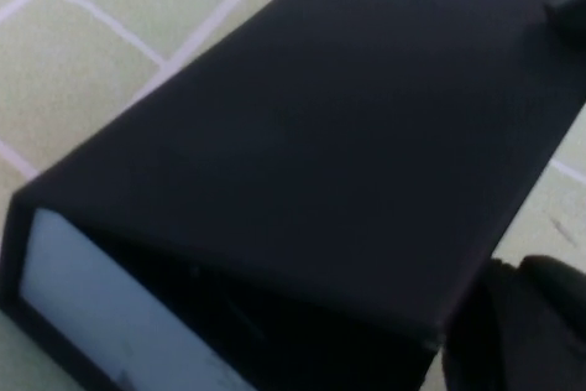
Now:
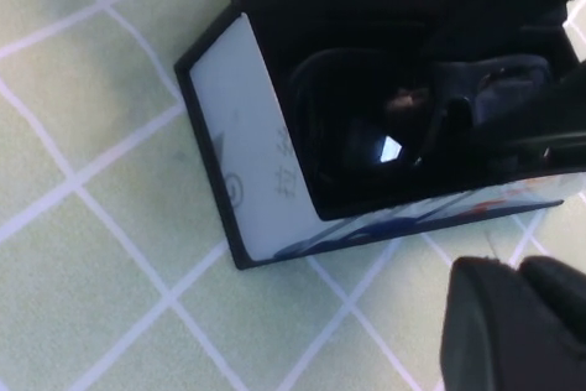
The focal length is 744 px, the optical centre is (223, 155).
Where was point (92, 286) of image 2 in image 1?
out of view
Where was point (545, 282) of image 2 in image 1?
on the gripper
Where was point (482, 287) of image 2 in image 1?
on the gripper
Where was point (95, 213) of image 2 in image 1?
out of view
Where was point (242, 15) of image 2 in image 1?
moved
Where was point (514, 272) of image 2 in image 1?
on the gripper
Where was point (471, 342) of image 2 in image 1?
on the gripper
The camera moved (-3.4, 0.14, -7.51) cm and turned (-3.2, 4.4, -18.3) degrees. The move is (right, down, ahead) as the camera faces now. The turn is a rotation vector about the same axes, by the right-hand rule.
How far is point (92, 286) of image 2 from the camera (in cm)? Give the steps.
Same point in image 1: out of view, so can't triangulate
Estimated depth ≈ 18.6 cm
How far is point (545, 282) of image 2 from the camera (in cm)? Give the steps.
Same point in image 1: it moves with the camera, so can't triangulate
Estimated depth ≈ 10.2 cm
